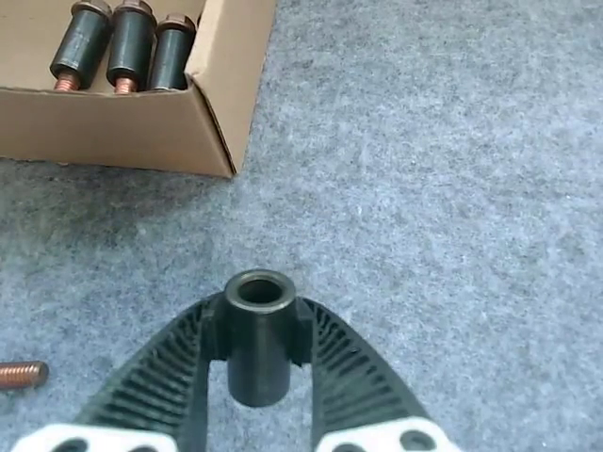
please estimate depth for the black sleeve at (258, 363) 11.3 cm
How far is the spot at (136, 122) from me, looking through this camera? 14.6 cm
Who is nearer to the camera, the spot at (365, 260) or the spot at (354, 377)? The spot at (354, 377)
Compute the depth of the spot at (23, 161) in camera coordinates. 19.3 cm
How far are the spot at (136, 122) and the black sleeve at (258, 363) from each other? 9.0 cm
